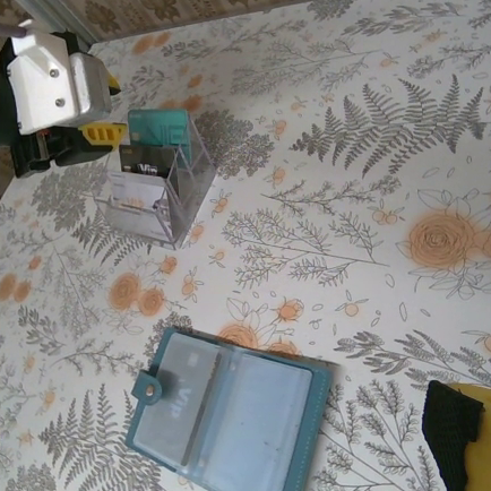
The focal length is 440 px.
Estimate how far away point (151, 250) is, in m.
0.459
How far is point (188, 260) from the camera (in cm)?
42.5
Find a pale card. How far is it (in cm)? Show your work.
Location: (179, 394)
Edge pixels: (161, 456), (197, 341)
Size in the image = sqrt((197 - 161)**2 + (456 - 341)**2) = 121 px
Physical size ~ 9.2 cm
Distance = focal length * physical size / size in the image = 440 * 9.2 / 121 = 33.5 cm
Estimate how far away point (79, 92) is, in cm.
29.3
